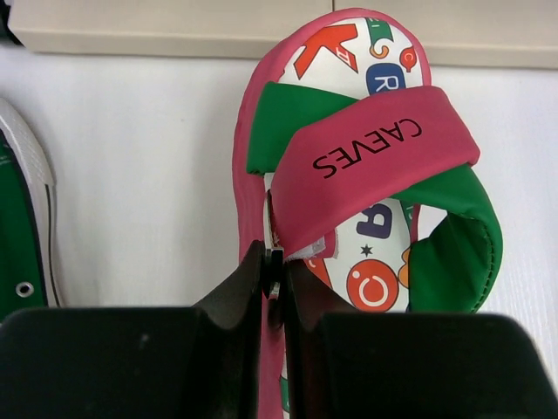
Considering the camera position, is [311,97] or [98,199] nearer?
[311,97]

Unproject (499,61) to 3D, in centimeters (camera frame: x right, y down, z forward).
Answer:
(17.0, -11.6, 26.2)

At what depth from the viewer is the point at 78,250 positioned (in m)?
0.24

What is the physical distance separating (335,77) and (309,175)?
7.6cm

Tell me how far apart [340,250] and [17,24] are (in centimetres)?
26.9

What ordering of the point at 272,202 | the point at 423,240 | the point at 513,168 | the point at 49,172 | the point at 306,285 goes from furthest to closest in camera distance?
the point at 513,168 → the point at 49,172 → the point at 423,240 → the point at 272,202 → the point at 306,285

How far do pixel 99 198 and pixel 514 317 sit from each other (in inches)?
12.30

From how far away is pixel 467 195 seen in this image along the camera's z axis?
0.369 ft

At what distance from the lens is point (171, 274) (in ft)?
0.79

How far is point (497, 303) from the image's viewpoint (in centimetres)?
24.6

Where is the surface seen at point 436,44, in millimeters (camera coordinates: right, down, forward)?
(116, -123, 250)

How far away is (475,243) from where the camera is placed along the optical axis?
0.13m

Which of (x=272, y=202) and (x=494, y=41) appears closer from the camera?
(x=272, y=202)

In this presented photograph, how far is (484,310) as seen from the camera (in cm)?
24.5

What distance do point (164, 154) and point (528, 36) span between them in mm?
288

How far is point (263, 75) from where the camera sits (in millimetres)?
164

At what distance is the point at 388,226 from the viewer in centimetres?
15.9

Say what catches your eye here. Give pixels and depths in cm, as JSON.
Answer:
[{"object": "pink flip-flop", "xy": [375, 148], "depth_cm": 11.5}]
